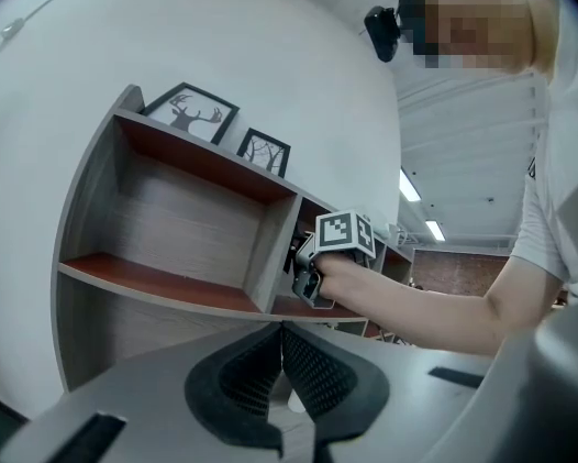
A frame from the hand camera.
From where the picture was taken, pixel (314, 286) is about 10.7 inches away.
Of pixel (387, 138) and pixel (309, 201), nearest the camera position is pixel (309, 201).
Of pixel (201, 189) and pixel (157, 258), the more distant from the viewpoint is pixel (201, 189).
